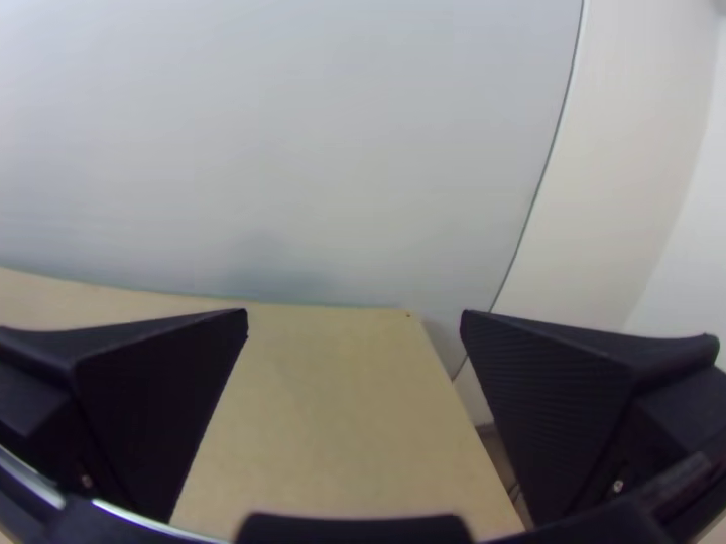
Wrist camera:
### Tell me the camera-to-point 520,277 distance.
roughly 827 mm

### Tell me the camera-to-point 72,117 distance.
roughly 372 mm

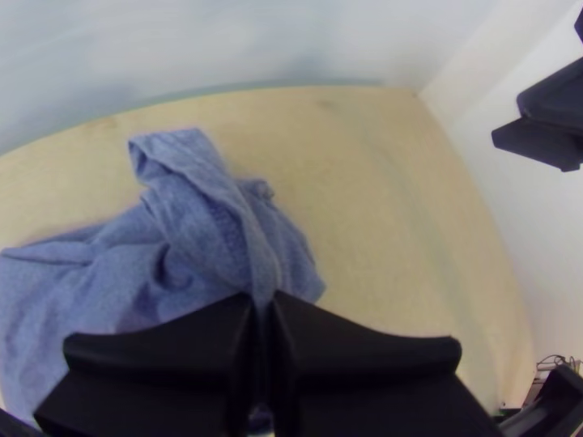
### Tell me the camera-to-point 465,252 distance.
roughly 390 mm

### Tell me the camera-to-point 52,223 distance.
roughly 188 mm

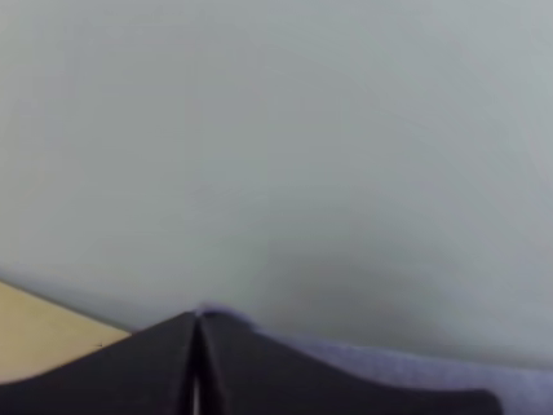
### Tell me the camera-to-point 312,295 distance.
roughly 248 mm

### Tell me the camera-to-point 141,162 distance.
roughly 192 mm

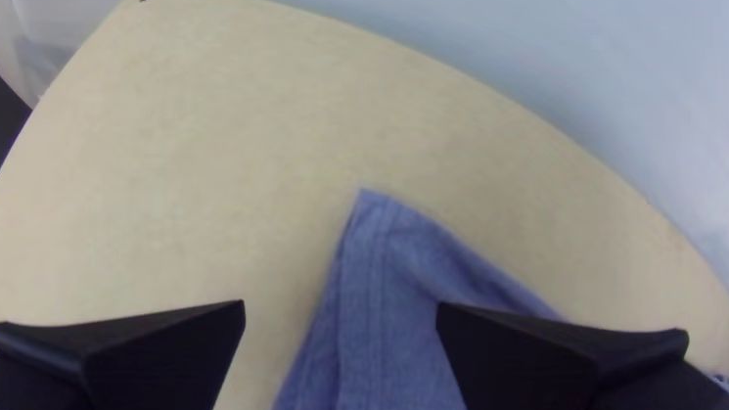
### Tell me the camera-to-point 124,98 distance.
roughly 177 mm

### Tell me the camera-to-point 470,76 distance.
roughly 233 mm

